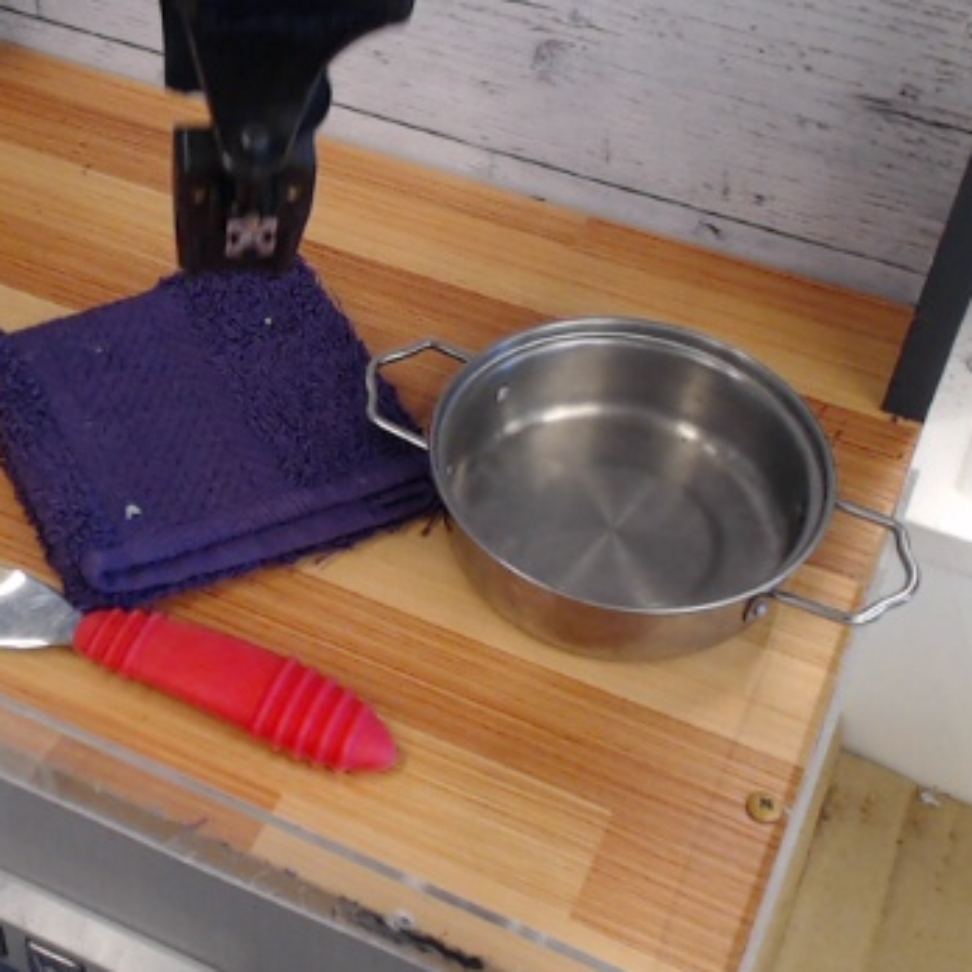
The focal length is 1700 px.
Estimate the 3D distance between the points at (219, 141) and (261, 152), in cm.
2.1
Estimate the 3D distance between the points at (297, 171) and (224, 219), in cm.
2.1
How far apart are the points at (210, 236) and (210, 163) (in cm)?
3.6
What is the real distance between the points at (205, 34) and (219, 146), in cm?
2.2
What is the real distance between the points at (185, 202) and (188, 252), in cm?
2.3
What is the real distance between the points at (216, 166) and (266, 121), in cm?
1.7
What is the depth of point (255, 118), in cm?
32.9
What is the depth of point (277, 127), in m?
0.328
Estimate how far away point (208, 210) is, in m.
0.351
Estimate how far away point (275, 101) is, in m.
0.331
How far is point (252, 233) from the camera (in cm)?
34.3
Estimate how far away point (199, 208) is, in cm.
35.0
